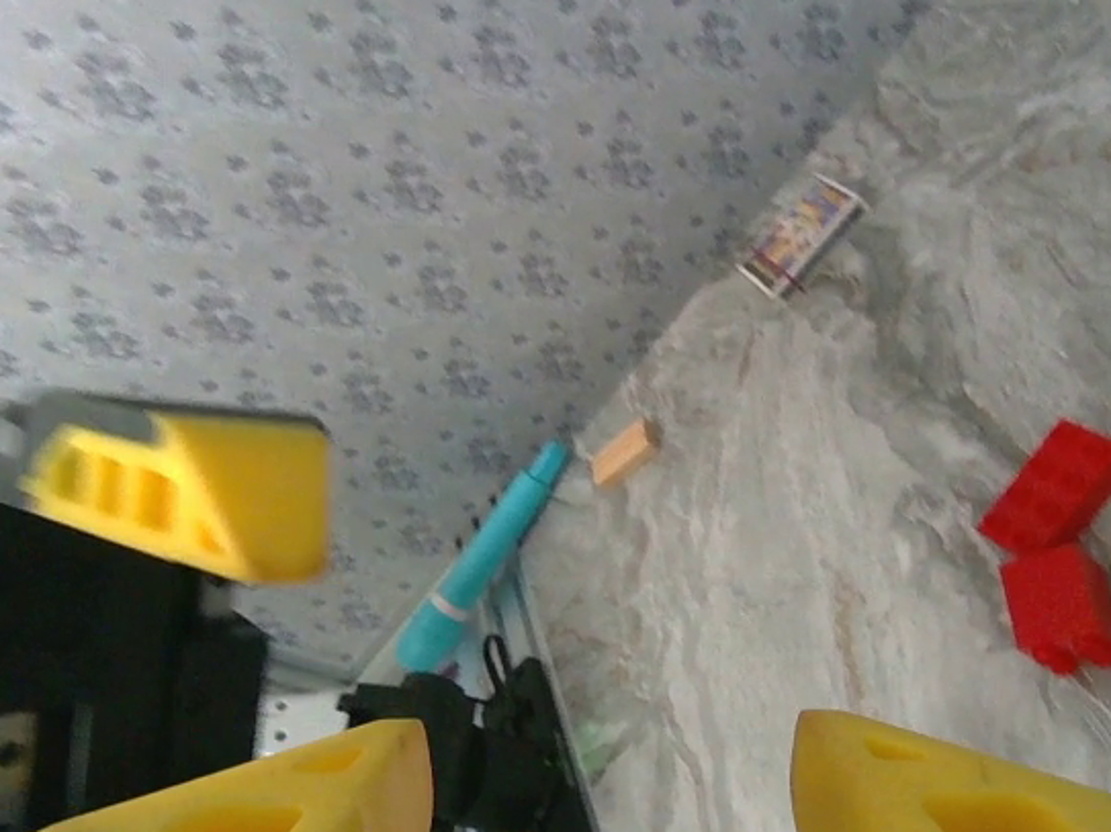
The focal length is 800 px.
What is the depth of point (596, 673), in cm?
56.1
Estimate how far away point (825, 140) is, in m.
0.62
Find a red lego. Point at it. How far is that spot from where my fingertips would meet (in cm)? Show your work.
Where the fingertips would meet: at (613, 752), depth ≈ 9.3 cm
Red lego: at (1058, 491), depth ≈ 34.6 cm
Forward = object depth - fingertip depth = 34.6 - 9.3 = 25.3 cm
Right of the fingertips ≈ 19.7 cm
Down from the fingertips ≈ -1.8 cm
Total distance = sqrt(forward^2 + right^2 + down^2) = sqrt(25.3^2 + 19.7^2 + (-1.8)^2) = 32.1 cm
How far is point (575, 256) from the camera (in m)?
0.69
